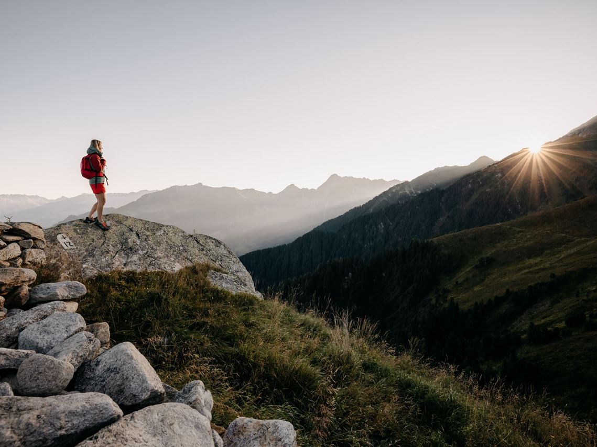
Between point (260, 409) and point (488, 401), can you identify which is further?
point (488, 401)

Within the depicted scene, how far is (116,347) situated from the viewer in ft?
12.1

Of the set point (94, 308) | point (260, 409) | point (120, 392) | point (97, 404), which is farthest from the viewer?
point (94, 308)

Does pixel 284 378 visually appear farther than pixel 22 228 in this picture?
No

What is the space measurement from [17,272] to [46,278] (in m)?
1.63

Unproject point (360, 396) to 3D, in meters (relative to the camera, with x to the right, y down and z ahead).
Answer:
(1.18, 3.35, 5.45)

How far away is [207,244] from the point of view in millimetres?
15502

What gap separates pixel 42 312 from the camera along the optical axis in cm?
442

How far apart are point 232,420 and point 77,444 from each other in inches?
92.3

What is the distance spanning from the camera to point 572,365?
159 feet

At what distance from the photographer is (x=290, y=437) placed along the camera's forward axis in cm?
362

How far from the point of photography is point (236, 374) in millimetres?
5208

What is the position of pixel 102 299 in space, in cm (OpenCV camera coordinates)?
(-461, 181, 634)

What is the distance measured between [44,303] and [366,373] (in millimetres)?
6914

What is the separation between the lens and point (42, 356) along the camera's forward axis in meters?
2.95

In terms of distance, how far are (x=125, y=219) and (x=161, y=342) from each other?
1029cm

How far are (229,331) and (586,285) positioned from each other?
323 ft

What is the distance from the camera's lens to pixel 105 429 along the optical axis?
249 cm

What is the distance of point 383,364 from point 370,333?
2.41 meters

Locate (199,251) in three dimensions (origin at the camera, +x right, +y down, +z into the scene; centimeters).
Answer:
(-522, 151, 1444)

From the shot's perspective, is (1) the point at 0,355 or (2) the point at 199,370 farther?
(2) the point at 199,370

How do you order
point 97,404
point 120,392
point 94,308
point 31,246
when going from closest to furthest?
point 97,404
point 120,392
point 94,308
point 31,246

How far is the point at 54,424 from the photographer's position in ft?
7.68
